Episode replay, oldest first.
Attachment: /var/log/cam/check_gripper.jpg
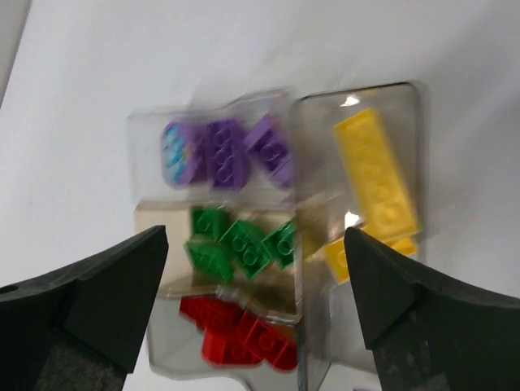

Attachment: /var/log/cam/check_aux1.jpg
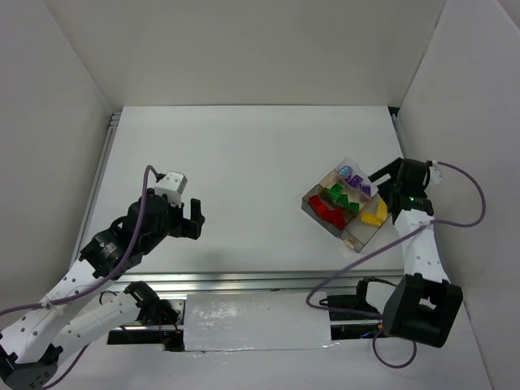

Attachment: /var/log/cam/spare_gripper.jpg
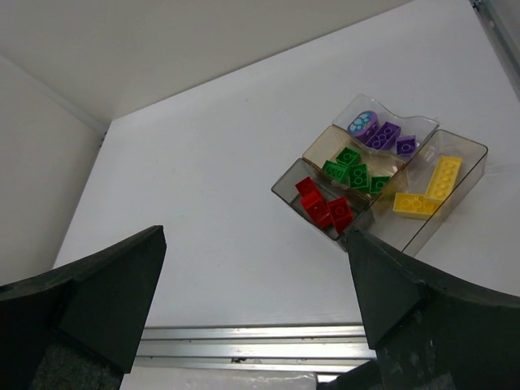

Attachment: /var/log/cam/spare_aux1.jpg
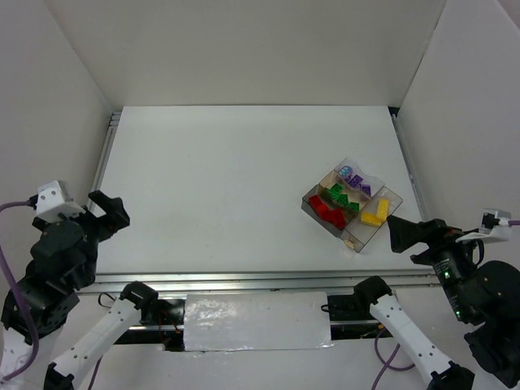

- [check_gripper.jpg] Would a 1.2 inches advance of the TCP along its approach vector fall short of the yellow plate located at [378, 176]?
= Yes.
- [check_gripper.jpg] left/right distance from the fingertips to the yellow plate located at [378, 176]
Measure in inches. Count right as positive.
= 3.2
